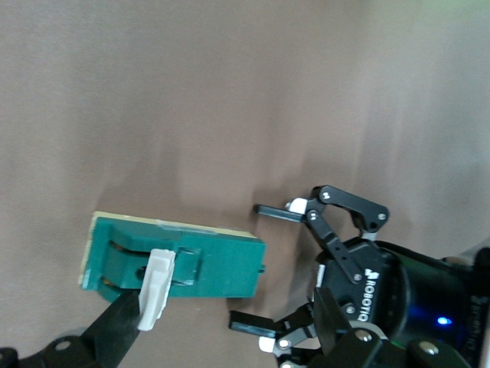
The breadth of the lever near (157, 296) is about 1.3 centimeters.
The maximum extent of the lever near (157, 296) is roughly 3.9 centimeters.
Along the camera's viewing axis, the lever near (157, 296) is 14.2 centimeters out.
